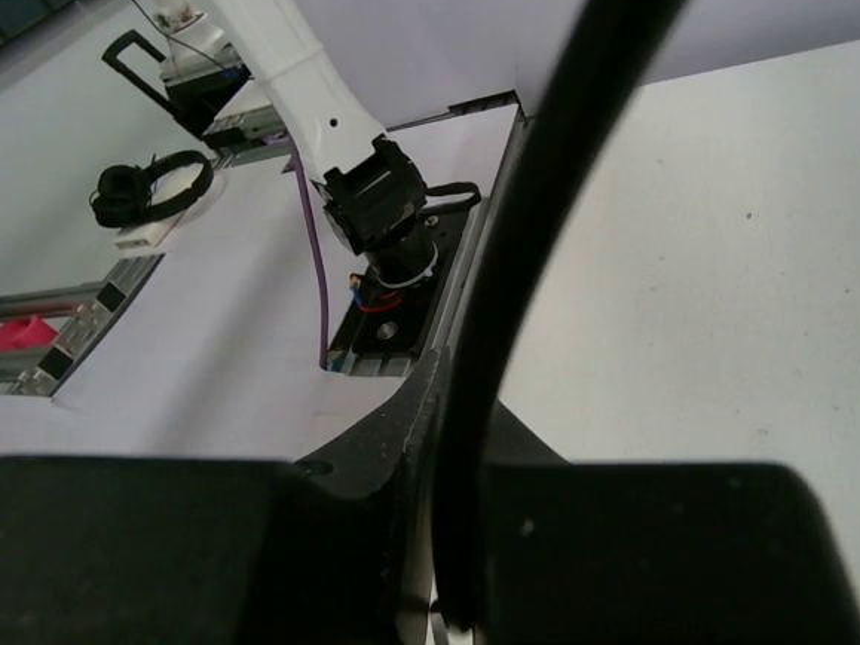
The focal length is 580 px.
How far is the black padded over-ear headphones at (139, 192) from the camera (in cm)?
82.8
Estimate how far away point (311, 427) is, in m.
0.494
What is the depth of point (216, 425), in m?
0.539
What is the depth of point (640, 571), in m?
0.032
